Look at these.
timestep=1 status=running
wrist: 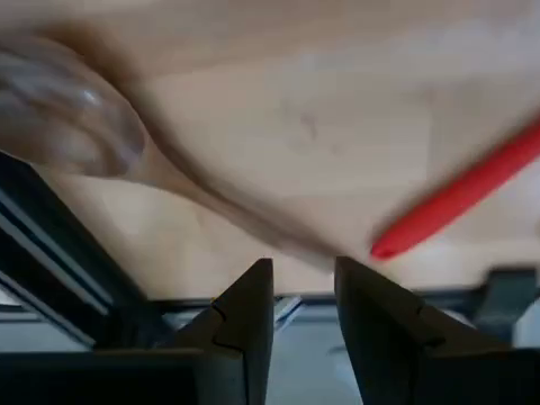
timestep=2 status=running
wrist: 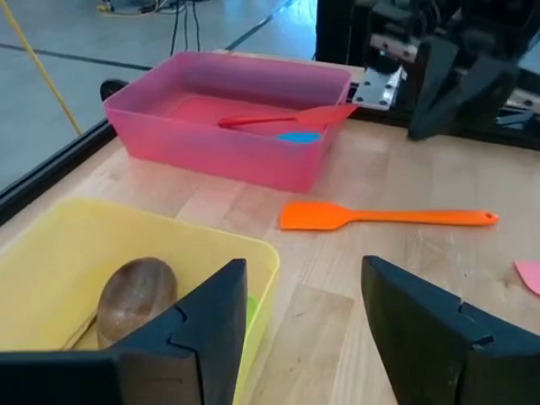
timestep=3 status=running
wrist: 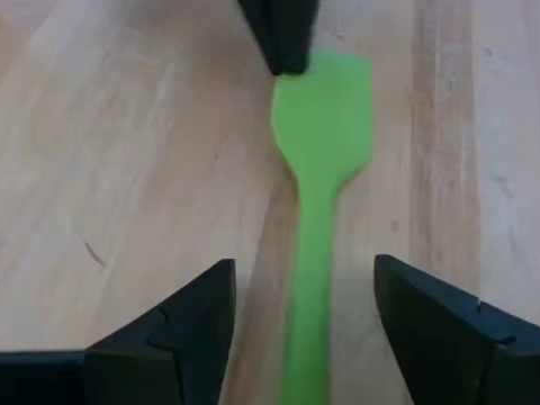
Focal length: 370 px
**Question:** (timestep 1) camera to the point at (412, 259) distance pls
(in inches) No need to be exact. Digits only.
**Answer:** 8

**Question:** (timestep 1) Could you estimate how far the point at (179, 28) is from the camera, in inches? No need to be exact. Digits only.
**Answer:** 5

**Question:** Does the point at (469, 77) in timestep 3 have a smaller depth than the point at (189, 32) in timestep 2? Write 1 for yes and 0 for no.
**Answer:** 1

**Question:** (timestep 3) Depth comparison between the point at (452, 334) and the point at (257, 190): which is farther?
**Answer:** point at (257, 190)

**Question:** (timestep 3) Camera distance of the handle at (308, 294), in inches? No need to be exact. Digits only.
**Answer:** 4

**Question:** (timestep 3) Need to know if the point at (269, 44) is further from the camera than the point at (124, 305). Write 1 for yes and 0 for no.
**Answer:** 1

